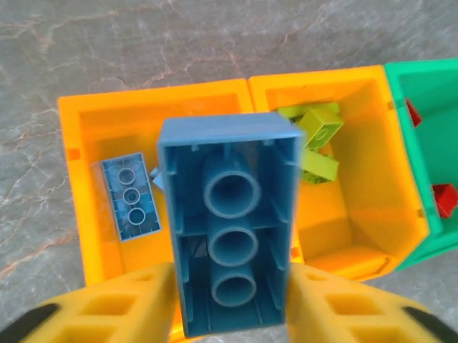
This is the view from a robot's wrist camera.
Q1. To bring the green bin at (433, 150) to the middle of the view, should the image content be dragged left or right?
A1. left

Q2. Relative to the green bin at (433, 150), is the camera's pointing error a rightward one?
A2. no

